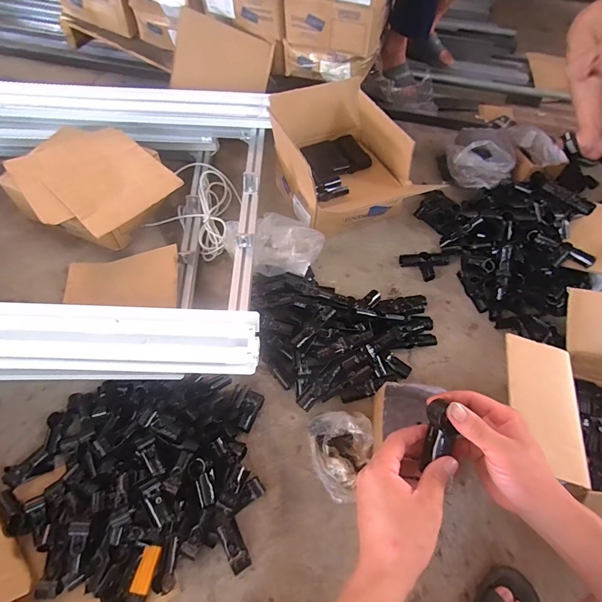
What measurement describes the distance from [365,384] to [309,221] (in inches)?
18.35

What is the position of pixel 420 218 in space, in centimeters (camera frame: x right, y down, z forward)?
(37.0, -25.7, 113.6)

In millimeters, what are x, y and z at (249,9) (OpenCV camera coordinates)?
(-169, -948, 1188)

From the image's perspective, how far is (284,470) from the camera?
2.436ft

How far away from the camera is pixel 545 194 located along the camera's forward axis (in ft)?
3.252

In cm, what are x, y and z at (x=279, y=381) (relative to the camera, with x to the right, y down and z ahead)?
(-4.9, 18.0, 81.8)

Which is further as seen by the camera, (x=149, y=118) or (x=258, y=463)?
(x=149, y=118)

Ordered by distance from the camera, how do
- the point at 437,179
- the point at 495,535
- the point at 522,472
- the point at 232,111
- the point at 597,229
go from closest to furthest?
the point at 522,472, the point at 495,535, the point at 597,229, the point at 232,111, the point at 437,179

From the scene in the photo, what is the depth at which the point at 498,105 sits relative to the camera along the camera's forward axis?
1.512 metres

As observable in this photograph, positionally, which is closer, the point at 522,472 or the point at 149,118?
the point at 522,472

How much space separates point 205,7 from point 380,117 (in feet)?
2.425

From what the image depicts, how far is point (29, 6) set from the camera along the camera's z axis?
1.748 m

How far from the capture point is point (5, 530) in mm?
637

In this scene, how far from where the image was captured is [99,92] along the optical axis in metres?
1.162

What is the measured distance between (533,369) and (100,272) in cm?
102.1

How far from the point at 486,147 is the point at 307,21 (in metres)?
0.691

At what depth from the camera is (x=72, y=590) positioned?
2.011ft

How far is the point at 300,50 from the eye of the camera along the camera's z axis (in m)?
1.219

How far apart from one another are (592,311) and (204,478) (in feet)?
2.808

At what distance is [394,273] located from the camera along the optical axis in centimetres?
101.8

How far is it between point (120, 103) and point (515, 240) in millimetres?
1244

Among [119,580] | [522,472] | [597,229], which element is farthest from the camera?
[597,229]

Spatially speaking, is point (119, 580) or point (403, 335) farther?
point (403, 335)
